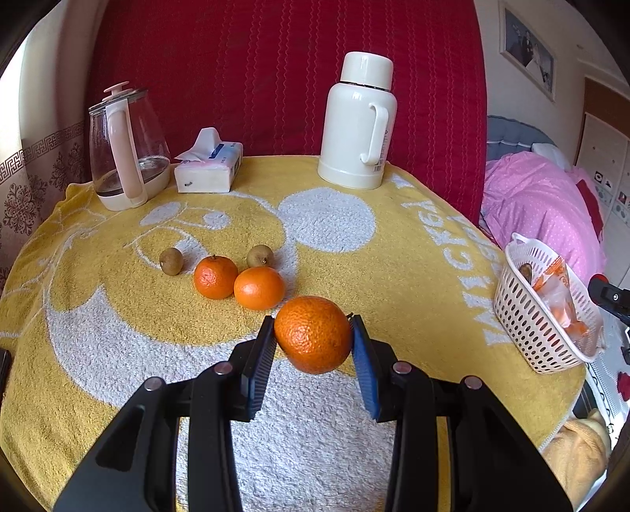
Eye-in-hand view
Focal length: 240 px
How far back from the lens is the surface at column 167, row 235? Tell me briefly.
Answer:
Looking through the camera, the surface at column 167, row 235 is about 247 mm away.
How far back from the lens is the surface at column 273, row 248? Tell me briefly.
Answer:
Looking through the camera, the surface at column 273, row 248 is about 260 mm away.
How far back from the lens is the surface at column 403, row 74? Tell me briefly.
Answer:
Looking through the camera, the surface at column 403, row 74 is about 674 mm away.
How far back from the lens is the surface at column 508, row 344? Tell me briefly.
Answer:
Looking through the camera, the surface at column 508, row 344 is about 180 mm away.
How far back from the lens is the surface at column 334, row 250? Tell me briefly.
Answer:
Looking through the camera, the surface at column 334, row 250 is about 268 mm away.
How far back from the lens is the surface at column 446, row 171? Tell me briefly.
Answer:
Looking through the camera, the surface at column 446, row 171 is about 864 mm away.
